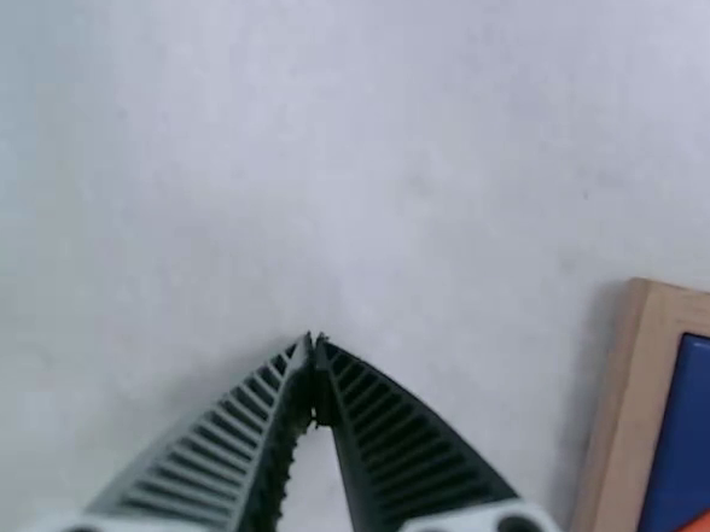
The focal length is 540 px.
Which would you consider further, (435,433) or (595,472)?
(595,472)

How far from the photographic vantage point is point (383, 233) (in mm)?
128

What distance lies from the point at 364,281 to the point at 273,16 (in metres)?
0.07

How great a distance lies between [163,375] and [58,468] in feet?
0.11

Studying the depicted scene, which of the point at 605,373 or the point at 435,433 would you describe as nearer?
the point at 435,433

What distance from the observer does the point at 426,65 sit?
0.414ft

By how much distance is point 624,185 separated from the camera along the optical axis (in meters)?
0.13

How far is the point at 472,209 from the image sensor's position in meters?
0.13

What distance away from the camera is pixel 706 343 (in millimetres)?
122

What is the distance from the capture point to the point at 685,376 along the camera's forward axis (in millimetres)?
122

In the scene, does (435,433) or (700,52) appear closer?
(435,433)

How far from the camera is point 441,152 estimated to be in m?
0.13

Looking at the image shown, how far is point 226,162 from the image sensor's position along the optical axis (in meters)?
0.13

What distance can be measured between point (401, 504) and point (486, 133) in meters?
0.08

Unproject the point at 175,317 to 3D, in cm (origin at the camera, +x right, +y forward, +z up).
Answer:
(-4.2, 12.8, -1.2)

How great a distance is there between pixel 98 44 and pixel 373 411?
10.3 cm

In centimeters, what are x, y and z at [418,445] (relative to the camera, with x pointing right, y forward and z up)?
(1.1, 9.4, -3.1)

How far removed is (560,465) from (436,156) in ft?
0.25

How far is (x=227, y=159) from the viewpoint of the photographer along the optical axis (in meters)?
0.13

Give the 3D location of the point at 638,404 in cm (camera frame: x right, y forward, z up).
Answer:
(6.2, 12.1, -3.0)

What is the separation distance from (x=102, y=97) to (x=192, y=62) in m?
0.02
